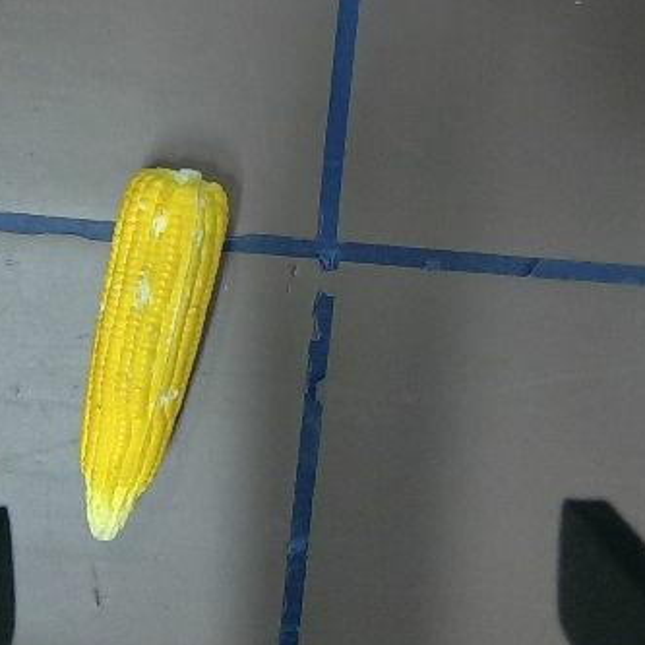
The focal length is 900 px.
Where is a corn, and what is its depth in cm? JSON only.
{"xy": [175, 214], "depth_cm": 40.2}
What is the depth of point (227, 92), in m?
0.44
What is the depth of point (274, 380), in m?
0.46
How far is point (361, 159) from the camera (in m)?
0.45
